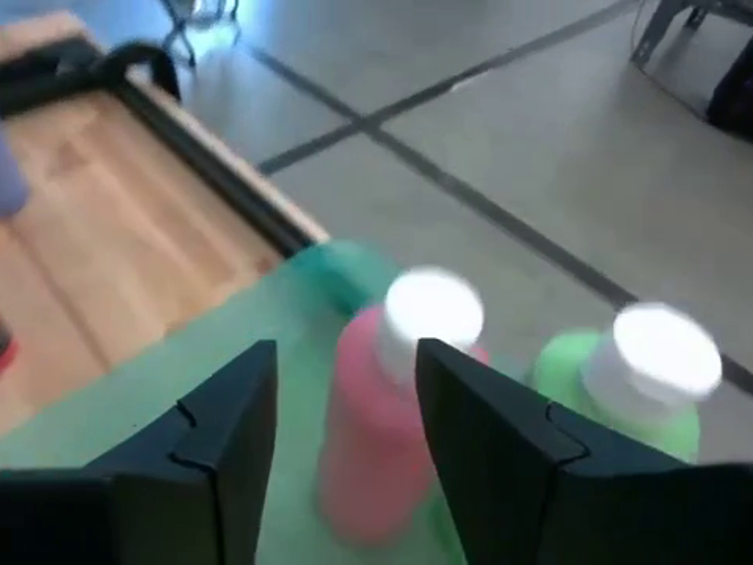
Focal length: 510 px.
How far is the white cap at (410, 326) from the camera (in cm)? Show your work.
Actual size ≈ 3.1 cm
Edge pixels: (377, 348), (470, 288)
Apparent size = √((470 − 377)² + (348 − 288)²) = 111 px
Depth = focal length × actual size ÷ apparent size = 510 × 3.1 ÷ 111 = 14.2 cm
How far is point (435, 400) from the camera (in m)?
0.10
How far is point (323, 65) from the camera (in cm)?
222.6
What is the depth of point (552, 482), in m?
0.06
